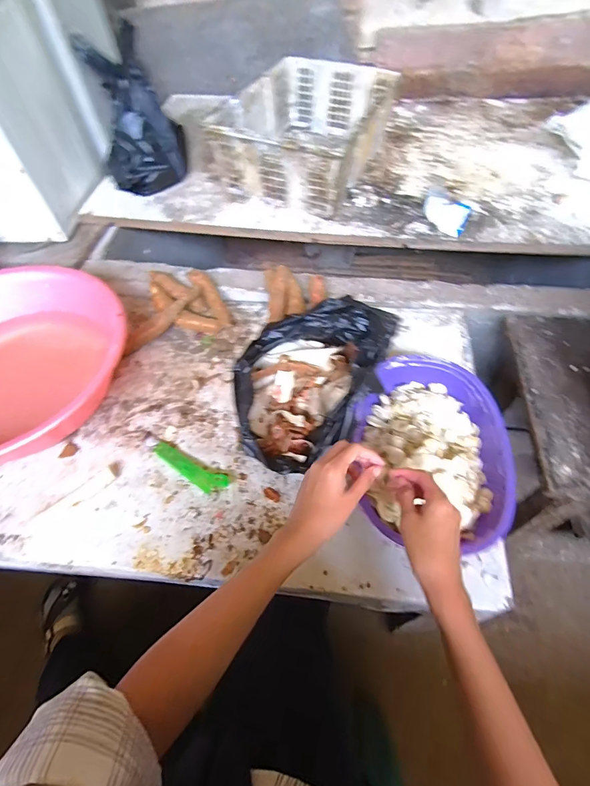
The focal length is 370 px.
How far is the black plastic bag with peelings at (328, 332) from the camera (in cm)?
59.7
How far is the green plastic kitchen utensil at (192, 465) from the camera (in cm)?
59.9
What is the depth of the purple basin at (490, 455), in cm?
55.9
